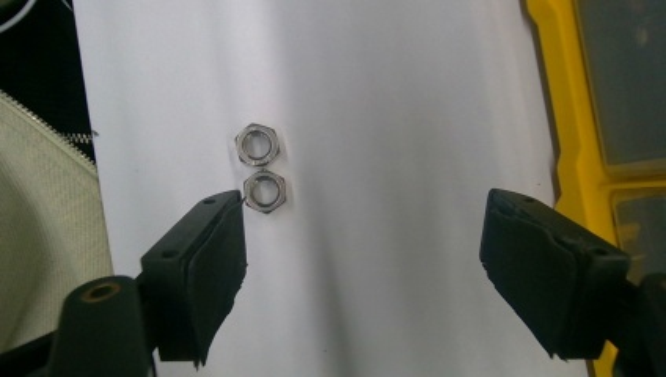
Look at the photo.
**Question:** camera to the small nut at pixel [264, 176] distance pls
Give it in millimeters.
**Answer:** 180 millimeters

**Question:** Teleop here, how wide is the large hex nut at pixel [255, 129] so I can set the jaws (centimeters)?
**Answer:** 2.2 centimeters

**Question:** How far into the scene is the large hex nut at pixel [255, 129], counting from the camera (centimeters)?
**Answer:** 17.8 centimeters

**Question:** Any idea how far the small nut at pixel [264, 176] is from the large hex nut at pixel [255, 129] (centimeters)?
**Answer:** 2.5 centimeters

